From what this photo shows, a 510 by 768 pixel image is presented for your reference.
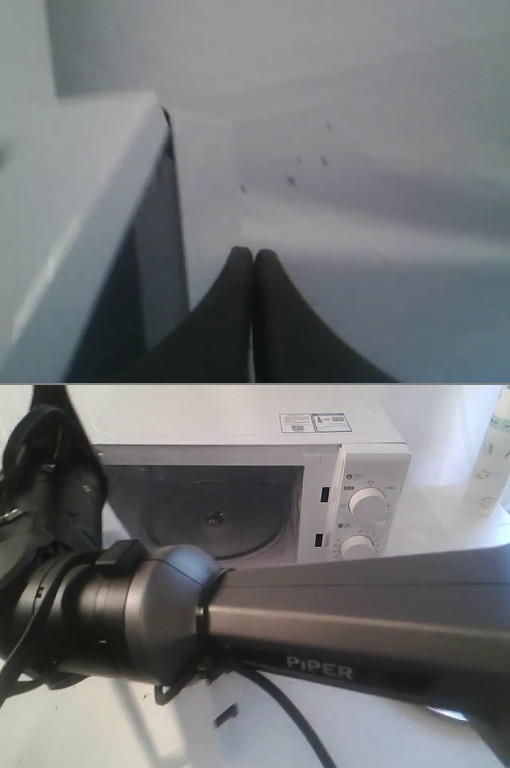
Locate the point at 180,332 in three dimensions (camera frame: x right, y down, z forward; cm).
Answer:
(-1.4, 2.9, 7.3)

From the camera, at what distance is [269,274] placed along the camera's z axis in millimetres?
98

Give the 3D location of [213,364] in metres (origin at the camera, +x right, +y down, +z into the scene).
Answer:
(-0.006, 0.030, 0.062)

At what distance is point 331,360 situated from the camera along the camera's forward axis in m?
0.065

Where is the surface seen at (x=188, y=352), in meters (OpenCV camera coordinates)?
(-0.011, 0.030, 0.066)

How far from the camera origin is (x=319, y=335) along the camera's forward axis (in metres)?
0.074

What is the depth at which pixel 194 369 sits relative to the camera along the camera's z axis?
0.061m

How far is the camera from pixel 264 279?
9.5 cm

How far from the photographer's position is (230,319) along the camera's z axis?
0.256 ft

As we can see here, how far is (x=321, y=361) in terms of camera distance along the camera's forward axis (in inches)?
2.53

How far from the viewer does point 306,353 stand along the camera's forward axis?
0.221 ft

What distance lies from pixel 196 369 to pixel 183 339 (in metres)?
0.010

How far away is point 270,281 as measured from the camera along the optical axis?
0.094 meters
